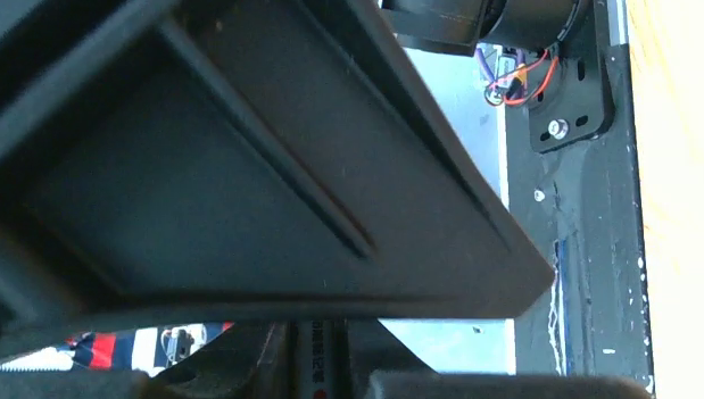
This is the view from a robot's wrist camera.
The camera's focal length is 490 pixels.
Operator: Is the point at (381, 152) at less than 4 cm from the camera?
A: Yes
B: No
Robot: B: No
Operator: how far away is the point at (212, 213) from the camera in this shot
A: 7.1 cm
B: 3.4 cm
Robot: A: 7.1 cm
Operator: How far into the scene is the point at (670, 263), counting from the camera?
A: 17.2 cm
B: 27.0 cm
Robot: B: 27.0 cm
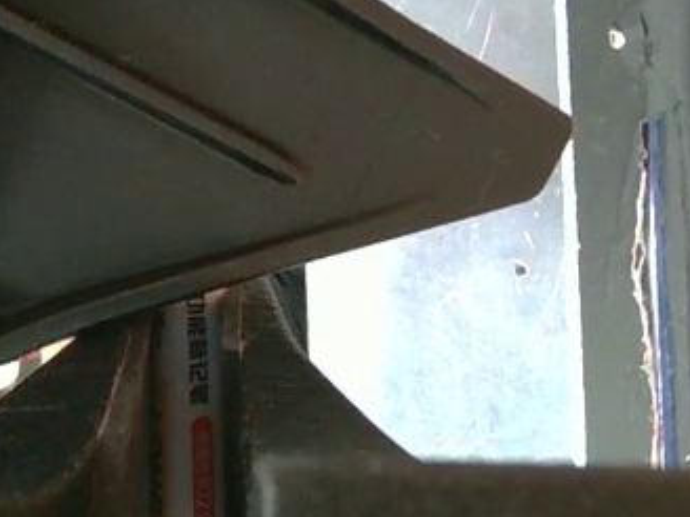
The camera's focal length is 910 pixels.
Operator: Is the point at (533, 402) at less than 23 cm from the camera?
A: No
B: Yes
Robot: A: No
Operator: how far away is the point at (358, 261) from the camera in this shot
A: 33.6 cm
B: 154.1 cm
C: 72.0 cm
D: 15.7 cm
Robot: C: 72.0 cm
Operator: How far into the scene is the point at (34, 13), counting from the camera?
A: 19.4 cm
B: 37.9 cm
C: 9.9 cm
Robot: C: 9.9 cm
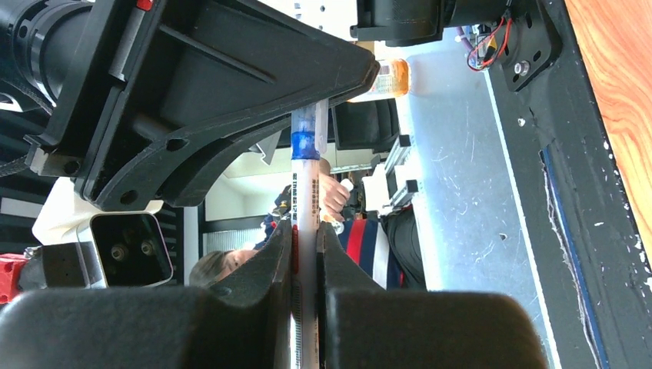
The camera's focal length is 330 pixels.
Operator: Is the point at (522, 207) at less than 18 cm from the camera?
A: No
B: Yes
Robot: A: No
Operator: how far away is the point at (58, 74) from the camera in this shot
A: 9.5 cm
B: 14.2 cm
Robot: B: 14.2 cm
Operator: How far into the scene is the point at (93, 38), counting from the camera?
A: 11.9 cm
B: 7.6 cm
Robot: A: 11.9 cm
